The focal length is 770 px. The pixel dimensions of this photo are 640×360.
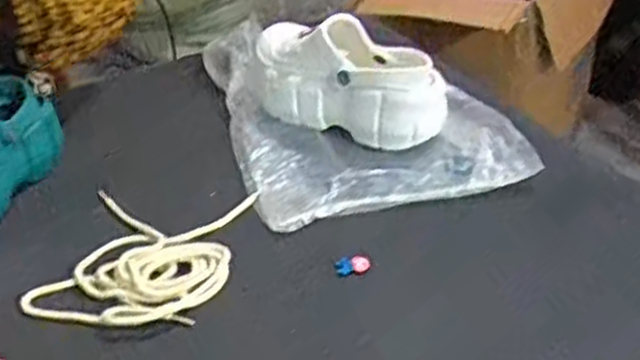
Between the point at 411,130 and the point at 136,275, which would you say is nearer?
the point at 136,275

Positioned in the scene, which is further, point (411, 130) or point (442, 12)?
point (442, 12)

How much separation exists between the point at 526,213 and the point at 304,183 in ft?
0.708

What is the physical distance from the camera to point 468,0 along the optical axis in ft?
5.205

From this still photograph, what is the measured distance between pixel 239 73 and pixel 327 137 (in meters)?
0.157

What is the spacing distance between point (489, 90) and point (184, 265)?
0.877 meters

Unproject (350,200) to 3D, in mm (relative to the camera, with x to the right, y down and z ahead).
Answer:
(29, 20, 737)

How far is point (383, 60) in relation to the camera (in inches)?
32.97

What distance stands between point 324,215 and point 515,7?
0.965 meters

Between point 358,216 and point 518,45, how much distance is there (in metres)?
1.004

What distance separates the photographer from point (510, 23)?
1543 millimetres

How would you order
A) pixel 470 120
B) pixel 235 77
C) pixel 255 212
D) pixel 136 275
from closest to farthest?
1. pixel 136 275
2. pixel 255 212
3. pixel 470 120
4. pixel 235 77

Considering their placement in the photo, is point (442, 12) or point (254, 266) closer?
point (254, 266)

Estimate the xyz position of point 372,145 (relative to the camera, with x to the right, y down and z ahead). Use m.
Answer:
(0.056, -0.037, 0.815)

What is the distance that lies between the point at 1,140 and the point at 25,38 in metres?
0.148

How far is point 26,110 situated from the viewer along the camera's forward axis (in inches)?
31.46

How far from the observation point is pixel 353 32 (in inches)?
33.15

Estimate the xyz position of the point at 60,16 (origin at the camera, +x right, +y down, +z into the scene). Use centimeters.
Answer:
(-28.9, -18.3, 85.0)

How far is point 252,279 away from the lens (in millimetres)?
661

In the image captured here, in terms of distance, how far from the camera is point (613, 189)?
2.497 feet

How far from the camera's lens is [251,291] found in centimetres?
65.5

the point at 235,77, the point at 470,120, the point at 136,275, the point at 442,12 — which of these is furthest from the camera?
the point at 442,12

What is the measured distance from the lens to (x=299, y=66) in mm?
840
